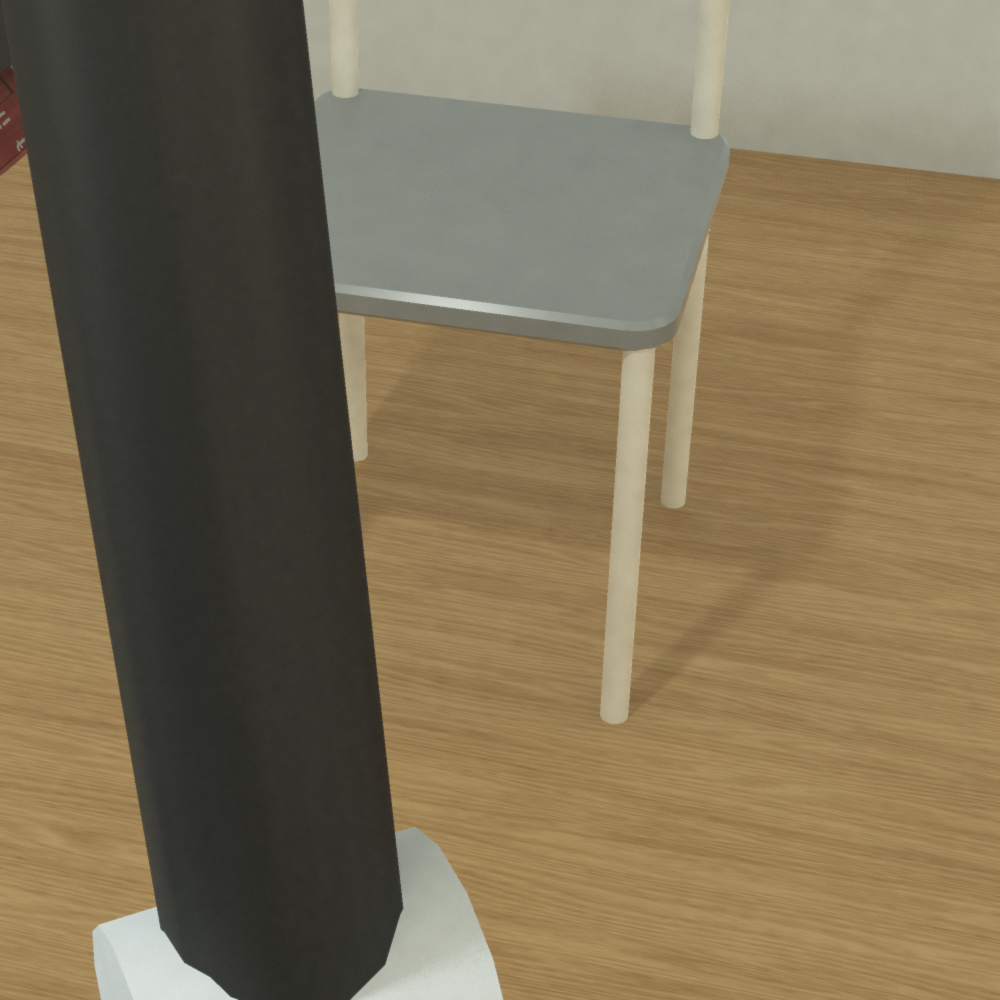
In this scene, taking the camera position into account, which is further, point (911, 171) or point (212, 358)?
point (911, 171)

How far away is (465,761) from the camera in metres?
1.928

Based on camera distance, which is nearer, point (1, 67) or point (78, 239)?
point (78, 239)

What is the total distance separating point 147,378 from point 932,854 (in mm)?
1463

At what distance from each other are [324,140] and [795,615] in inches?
27.63

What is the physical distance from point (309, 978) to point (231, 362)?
193 mm

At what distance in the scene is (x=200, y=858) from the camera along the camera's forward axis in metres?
0.569

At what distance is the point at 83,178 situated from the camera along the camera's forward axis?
1.604ft

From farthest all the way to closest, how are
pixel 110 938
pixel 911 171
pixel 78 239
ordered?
pixel 911 171 > pixel 110 938 > pixel 78 239

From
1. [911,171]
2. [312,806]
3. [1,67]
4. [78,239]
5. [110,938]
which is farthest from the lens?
[911,171]

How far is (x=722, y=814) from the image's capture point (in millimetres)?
1876

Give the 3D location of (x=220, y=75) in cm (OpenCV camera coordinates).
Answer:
(-6.7, -10.2, 47.9)

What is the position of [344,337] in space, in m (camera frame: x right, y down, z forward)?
(-0.176, -0.184, 2.250)

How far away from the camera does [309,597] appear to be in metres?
0.541

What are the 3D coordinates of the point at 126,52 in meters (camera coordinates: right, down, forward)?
(-0.089, -0.106, 0.472)

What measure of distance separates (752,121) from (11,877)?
1.745 metres

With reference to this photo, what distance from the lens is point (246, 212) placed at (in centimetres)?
49.4

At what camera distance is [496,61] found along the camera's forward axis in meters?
3.067

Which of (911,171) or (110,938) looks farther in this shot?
(911,171)

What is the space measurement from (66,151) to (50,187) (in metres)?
0.014

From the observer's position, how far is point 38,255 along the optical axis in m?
2.740

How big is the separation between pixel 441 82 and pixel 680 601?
4.150ft

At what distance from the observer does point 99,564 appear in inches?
21.76
